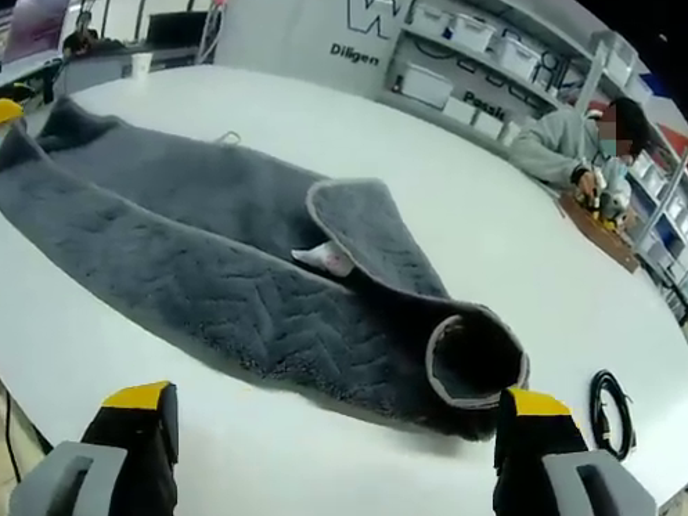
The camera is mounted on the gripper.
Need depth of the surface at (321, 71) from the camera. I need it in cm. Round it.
Approx. 236 centimetres
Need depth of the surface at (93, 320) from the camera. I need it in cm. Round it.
Approx. 13 centimetres
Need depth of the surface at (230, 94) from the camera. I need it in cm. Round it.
Approx. 59 centimetres
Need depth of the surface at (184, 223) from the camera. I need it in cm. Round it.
Approx. 21 centimetres
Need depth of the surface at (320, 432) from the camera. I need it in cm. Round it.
Approx. 14 centimetres
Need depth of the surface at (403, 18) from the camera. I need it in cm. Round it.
Approx. 192 centimetres
